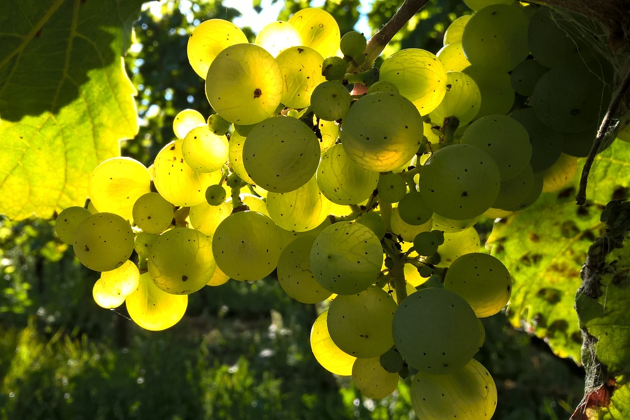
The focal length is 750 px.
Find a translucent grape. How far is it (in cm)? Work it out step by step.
Position in the image: (435, 331)
Edges: (401, 303), (470, 358)
Size in pixels = sqrt((470 - 401)**2 + (358 - 303)**2) = 88 px
True size ~ 1.5 cm
Distance from the camera = focal length * true size / size in pixels = 750 * 1.5 / 88 = 12.8 cm
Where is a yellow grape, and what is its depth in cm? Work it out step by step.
Position in the image: (244, 84)
Edges: (243, 44), (246, 124)
Size in pixels = sqrt((246 - 243)**2 + (124 - 44)**2) = 80 px
True size ~ 1.5 cm
Distance from the camera = focal length * true size / size in pixels = 750 * 1.5 / 80 = 14.1 cm
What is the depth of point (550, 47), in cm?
15.0
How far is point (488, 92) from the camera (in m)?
0.16
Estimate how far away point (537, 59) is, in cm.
15.3
